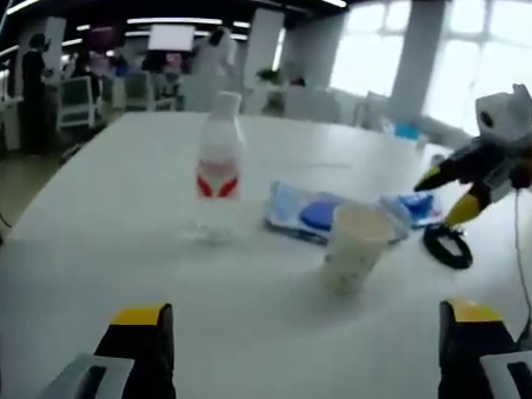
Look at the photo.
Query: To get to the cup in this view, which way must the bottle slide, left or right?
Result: Right
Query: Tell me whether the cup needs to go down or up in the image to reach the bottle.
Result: Up
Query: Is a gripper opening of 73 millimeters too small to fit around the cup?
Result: No
